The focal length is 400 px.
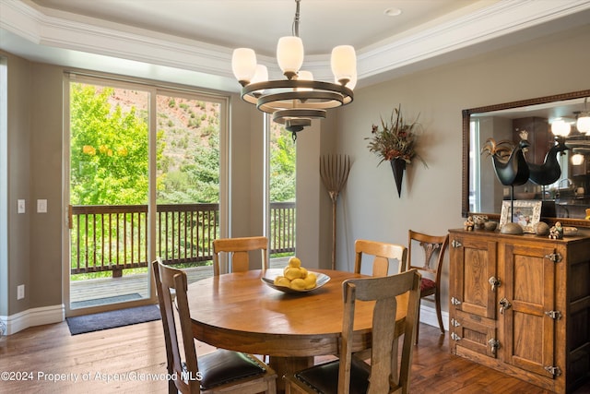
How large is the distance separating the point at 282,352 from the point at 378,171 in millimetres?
3131

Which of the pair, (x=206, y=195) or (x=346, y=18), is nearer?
(x=346, y=18)

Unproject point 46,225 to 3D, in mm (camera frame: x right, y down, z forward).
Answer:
(-2389, 275, 3840)

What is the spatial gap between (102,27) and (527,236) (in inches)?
149

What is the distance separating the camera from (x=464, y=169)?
3.58 meters

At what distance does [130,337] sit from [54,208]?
1477 millimetres

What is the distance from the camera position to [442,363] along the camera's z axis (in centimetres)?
305

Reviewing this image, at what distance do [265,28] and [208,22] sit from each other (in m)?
0.49

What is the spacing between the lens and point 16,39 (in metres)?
3.15

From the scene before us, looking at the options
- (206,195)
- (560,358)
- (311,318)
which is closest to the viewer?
(311,318)

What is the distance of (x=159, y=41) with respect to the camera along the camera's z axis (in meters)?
3.73

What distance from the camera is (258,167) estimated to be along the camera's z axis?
16.0ft

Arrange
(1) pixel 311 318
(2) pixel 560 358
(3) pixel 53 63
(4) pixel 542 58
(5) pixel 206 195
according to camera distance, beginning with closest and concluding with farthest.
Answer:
1. (1) pixel 311 318
2. (2) pixel 560 358
3. (4) pixel 542 58
4. (3) pixel 53 63
5. (5) pixel 206 195

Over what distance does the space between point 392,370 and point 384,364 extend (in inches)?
21.0

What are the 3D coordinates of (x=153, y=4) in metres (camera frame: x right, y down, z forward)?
(-1.11, -1.51, 3.12)

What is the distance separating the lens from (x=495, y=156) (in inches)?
130

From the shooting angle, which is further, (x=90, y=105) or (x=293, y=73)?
(x=90, y=105)

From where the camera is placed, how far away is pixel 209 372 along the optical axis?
1867mm

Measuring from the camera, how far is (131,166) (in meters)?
4.32

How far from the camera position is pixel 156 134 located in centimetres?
444

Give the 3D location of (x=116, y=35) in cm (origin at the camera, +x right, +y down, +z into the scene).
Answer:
(-157, -142, 353)

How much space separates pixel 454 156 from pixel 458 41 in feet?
3.28

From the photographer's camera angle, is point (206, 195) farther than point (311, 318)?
Yes
